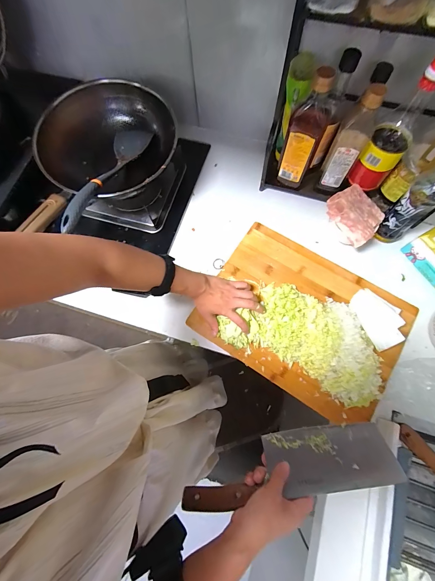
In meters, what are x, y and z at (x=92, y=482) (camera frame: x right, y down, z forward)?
(-0.119, 0.183, 0.244)

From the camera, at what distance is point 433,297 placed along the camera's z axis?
57.3 cm

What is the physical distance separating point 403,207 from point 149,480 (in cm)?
66.1

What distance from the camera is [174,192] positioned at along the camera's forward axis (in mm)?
683

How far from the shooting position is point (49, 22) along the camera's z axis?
667mm

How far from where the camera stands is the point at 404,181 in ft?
1.863

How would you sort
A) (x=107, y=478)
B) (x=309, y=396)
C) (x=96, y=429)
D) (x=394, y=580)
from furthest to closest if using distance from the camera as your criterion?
(x=394, y=580) > (x=309, y=396) > (x=107, y=478) > (x=96, y=429)

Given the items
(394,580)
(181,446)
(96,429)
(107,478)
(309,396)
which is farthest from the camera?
(394,580)

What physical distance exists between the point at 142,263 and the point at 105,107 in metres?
0.486

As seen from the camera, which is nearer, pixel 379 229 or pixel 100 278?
pixel 100 278

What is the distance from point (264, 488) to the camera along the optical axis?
1.132ft

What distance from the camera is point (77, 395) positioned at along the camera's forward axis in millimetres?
253

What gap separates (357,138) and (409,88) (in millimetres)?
118

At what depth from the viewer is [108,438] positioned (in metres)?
0.239

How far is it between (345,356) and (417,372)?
16.8 cm

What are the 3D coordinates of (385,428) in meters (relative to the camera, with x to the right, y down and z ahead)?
(0.317, 0.260, 0.483)

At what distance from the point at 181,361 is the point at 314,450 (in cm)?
37.3

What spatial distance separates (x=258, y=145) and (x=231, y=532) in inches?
31.92

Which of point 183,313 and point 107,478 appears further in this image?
point 183,313

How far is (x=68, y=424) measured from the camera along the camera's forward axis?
0.210 m

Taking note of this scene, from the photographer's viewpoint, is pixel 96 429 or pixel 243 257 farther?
pixel 243 257

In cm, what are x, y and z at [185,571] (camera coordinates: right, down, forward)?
(-3.8, 33.8, 30.8)

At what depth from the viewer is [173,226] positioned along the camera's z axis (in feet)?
2.116
